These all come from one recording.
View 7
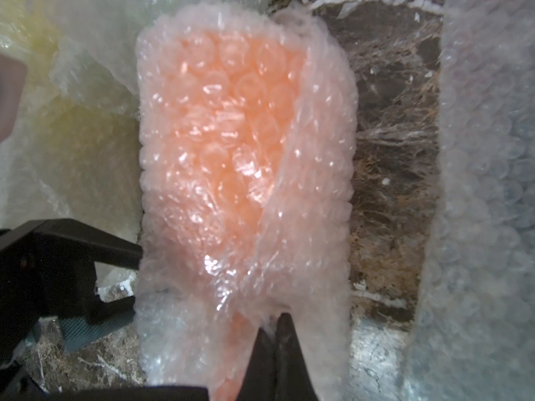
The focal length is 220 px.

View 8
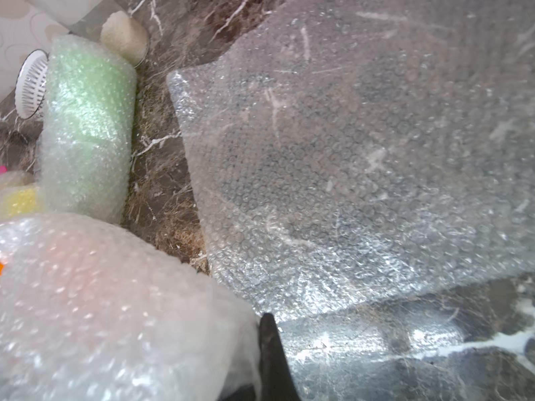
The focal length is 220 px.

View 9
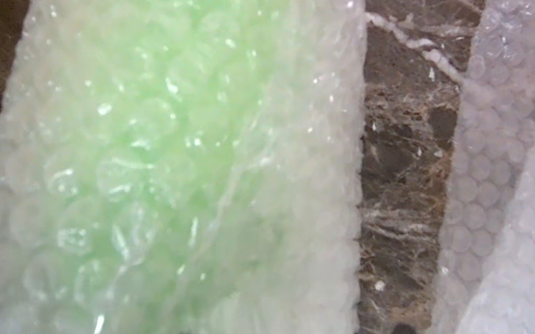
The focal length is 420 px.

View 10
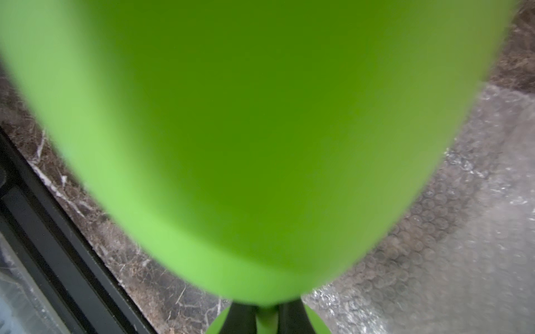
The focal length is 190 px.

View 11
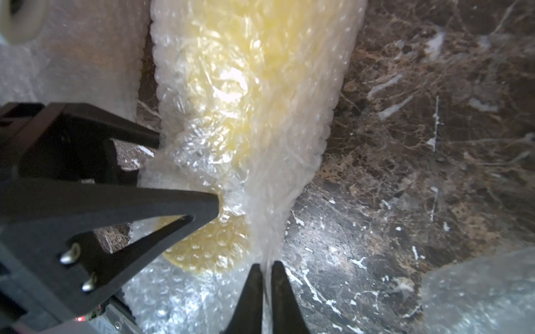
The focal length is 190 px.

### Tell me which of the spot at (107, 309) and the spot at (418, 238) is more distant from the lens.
spot at (107, 309)

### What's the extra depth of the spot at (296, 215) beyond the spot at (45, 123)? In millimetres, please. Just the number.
72

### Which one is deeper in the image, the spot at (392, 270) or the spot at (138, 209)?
spot at (392, 270)

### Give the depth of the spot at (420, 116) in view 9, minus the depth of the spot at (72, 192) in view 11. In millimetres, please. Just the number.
106

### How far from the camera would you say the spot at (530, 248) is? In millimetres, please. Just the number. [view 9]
167

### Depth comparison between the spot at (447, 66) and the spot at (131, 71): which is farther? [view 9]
spot at (447, 66)

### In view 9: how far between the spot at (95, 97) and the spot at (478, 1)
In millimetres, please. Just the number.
165

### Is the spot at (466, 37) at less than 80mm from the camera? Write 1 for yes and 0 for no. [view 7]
0

